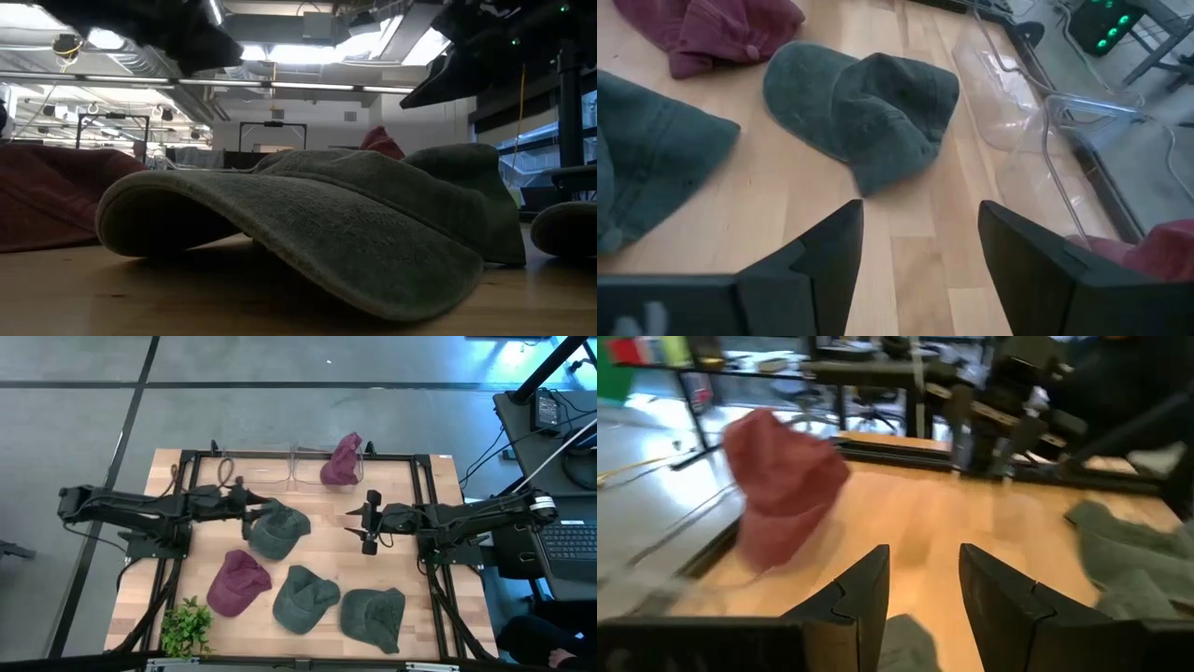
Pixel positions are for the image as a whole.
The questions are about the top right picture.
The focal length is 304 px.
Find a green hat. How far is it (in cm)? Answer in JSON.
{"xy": [863, 101], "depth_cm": 30.7}
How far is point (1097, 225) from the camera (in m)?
0.37
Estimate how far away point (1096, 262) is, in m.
0.07
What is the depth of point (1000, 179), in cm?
37.1
